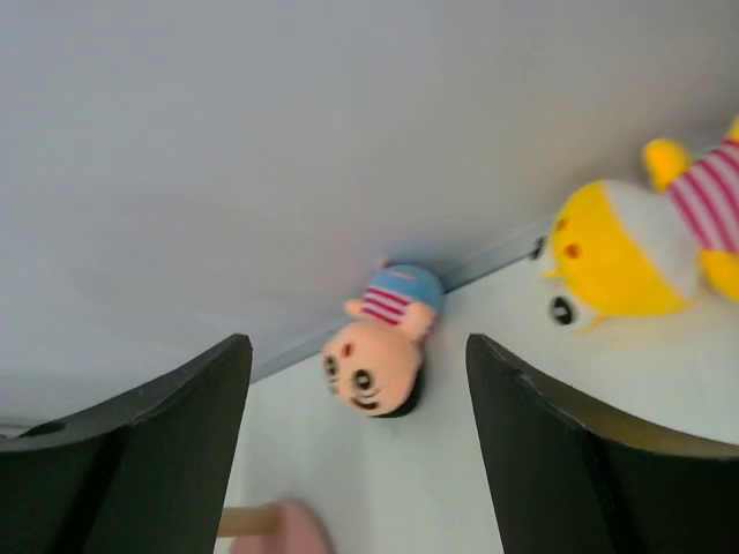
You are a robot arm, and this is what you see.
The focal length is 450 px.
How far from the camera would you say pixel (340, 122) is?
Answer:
It's 12.5 inches away.
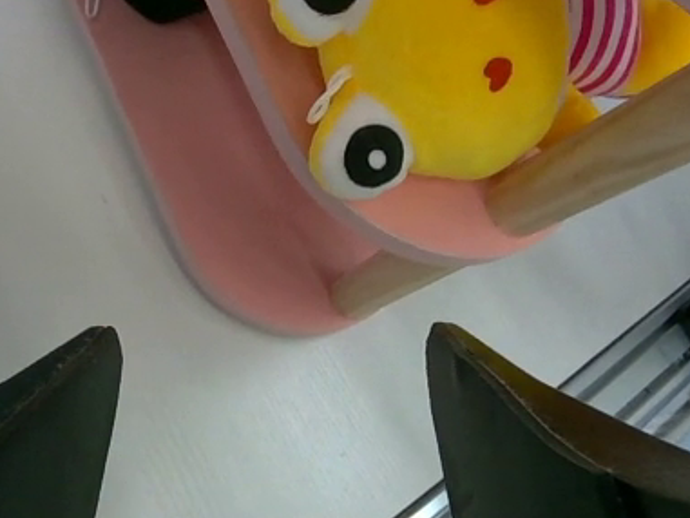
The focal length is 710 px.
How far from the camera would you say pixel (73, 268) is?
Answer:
It's 16.6 inches away.
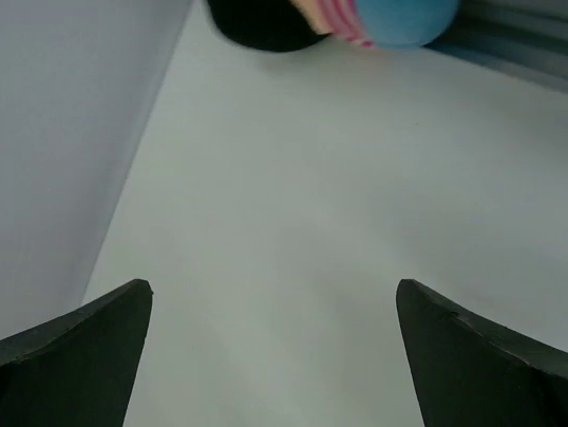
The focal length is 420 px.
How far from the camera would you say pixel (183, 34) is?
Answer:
It's 17.6 inches away.
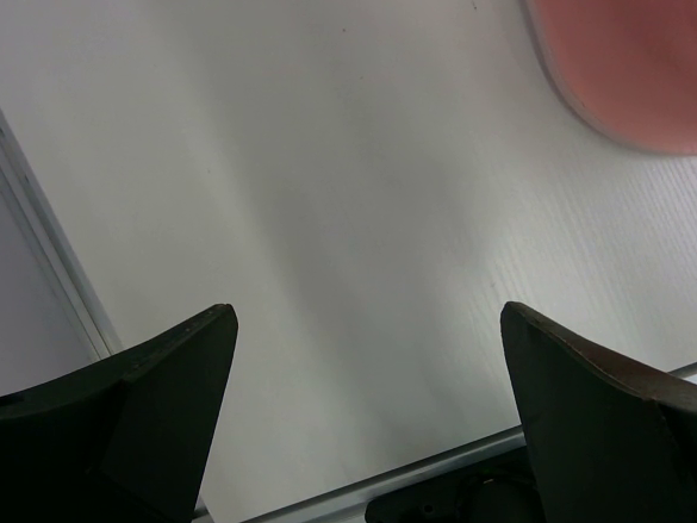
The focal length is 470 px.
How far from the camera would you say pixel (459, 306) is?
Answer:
It's 12.7 inches away.
